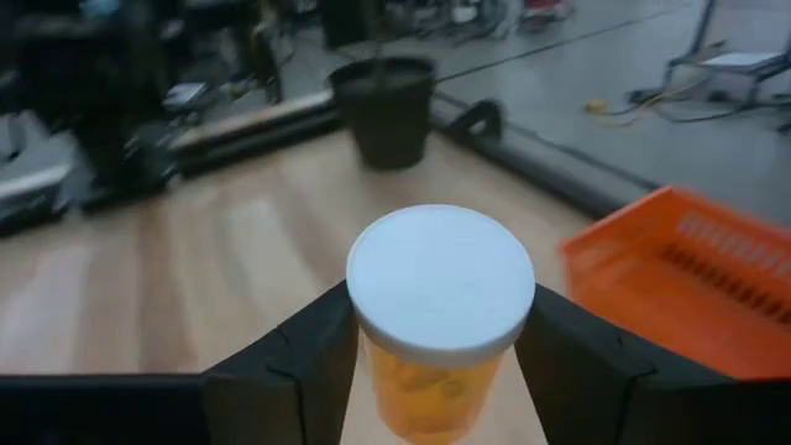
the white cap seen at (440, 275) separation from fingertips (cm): 1.9
